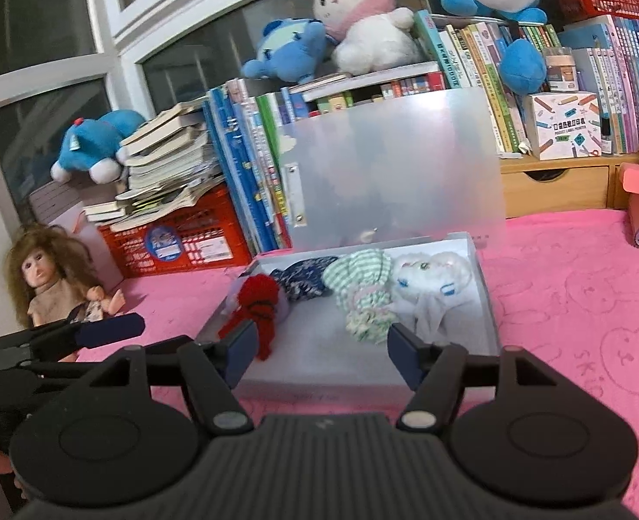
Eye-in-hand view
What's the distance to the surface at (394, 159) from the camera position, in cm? I'd estimate 41.8 cm.
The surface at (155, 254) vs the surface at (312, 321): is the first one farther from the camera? Yes
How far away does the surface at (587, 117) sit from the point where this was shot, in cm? I'd say 30.7 cm.
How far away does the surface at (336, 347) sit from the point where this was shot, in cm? The surface at (336, 347) sits about 30.9 cm away.
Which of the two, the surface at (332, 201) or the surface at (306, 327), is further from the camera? Looks like the surface at (332, 201).
